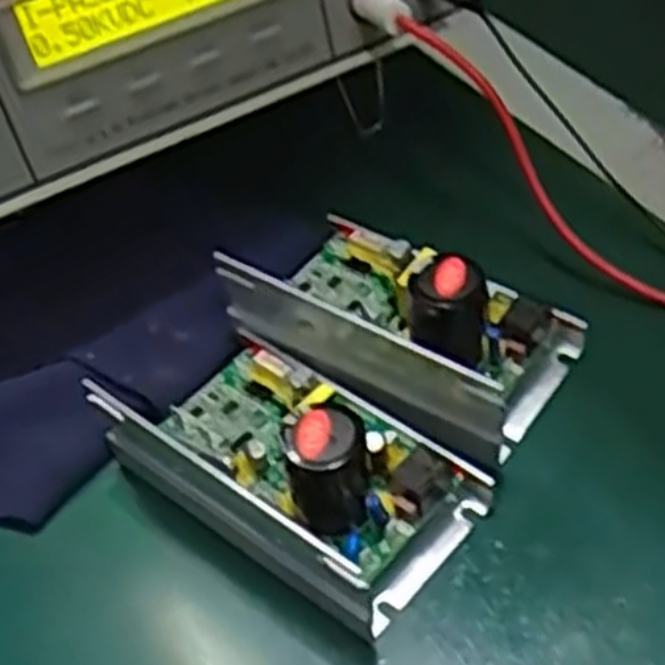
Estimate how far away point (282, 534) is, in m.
0.354
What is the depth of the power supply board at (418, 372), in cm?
42.0
